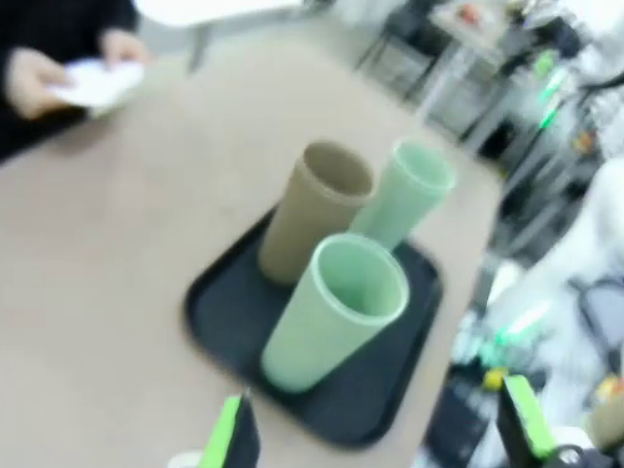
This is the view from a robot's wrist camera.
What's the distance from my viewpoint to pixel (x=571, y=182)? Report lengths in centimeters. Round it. approx. 216 cm
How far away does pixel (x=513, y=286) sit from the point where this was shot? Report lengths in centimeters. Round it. approx. 89 cm
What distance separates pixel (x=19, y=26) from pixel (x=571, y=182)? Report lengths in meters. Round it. approx. 2.46 m
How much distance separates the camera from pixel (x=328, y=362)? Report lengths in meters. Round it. approx. 0.40 m
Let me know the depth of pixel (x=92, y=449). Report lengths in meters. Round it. approx. 0.33 m
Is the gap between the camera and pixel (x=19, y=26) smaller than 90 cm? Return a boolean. true
